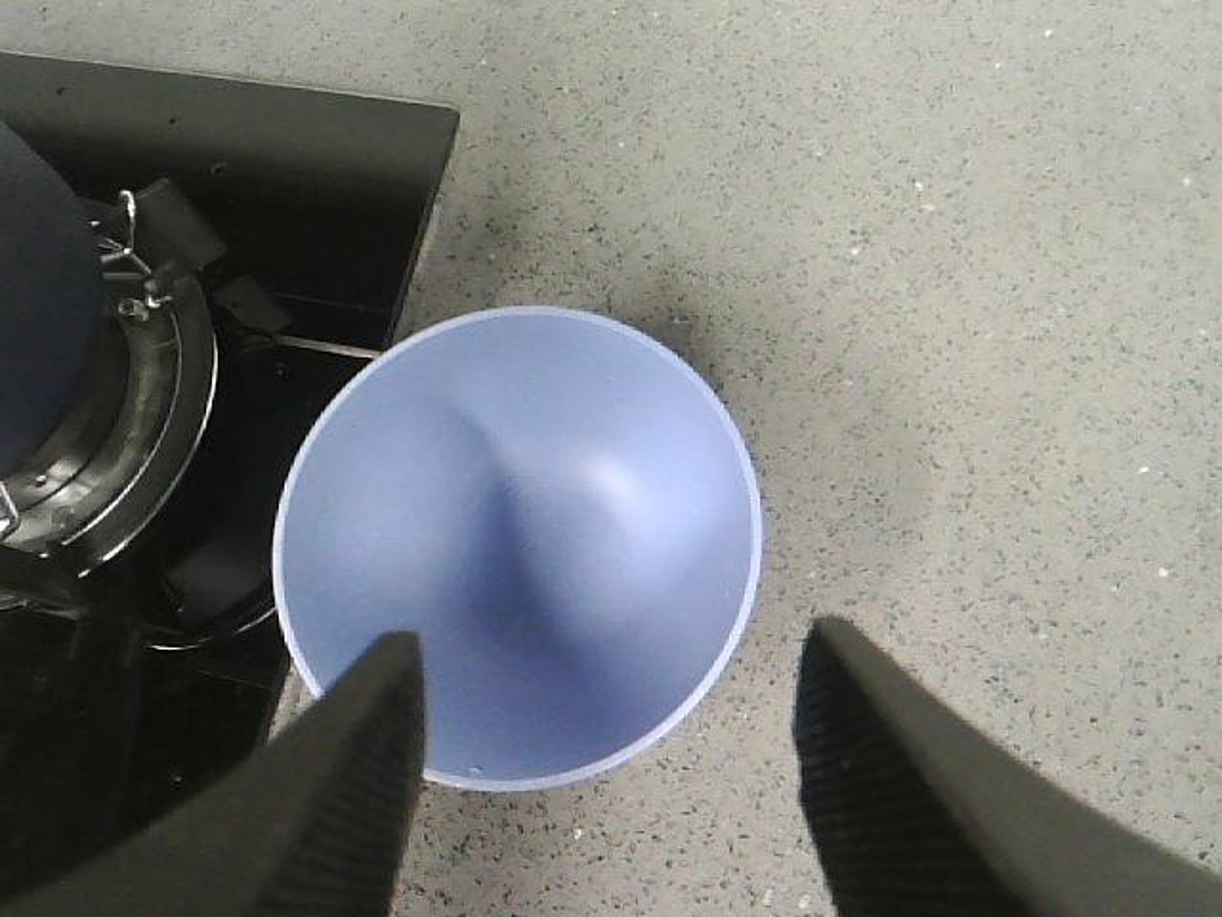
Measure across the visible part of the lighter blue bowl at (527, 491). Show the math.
Physical size ≈ 14.8 cm
Edges: (334, 403), (710, 685)
Size in pixels = √((710 - 334)² + (685 - 403)²) = 470 px
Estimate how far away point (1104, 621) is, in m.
0.328
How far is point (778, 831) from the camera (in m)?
0.315
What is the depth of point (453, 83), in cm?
43.2
